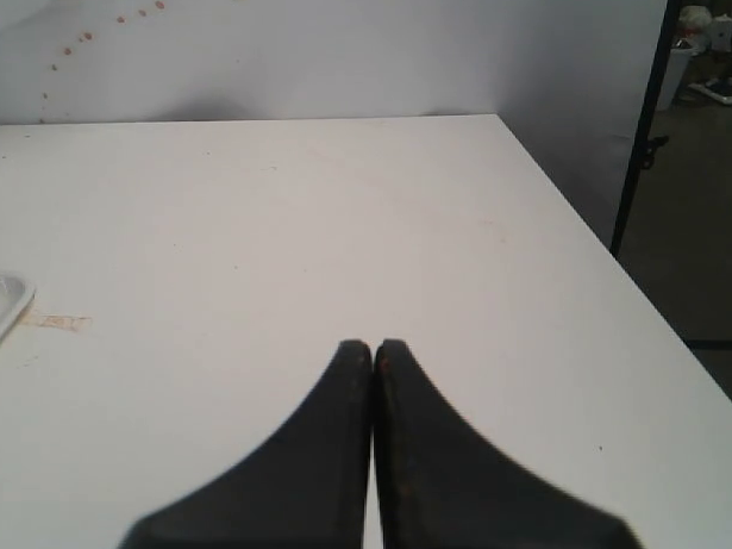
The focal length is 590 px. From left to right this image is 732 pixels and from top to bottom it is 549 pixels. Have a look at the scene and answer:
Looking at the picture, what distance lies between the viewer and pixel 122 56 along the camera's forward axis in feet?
2.028

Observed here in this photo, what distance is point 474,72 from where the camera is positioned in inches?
26.68

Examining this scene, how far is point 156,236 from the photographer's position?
47.9cm

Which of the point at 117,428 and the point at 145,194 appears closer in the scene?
the point at 117,428

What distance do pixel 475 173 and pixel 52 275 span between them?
38.8 centimetres

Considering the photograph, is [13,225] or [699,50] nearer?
[13,225]

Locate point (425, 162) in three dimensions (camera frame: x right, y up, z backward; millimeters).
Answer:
(62, 116, -605)

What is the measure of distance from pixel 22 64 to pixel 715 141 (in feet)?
7.940

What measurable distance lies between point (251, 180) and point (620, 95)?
0.440m

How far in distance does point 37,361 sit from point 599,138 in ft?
2.092

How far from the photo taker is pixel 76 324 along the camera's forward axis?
392mm

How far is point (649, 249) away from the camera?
1.681 m

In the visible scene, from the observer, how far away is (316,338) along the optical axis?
1.275 ft

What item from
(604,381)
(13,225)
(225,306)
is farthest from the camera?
(13,225)

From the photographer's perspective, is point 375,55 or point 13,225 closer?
point 13,225

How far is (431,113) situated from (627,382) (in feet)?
1.420

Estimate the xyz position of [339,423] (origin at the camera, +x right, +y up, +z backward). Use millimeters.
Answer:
(-4, -21, -83)

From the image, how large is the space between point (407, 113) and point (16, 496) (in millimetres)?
553

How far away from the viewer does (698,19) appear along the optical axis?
246.3 cm

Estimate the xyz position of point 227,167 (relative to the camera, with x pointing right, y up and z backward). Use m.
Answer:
(-0.138, 0.107, -0.581)

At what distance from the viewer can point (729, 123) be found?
243.3 centimetres

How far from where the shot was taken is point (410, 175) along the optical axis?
22.83 inches

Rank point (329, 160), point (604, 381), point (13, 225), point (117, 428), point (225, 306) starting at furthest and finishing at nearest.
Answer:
point (329, 160) > point (13, 225) > point (225, 306) > point (604, 381) > point (117, 428)
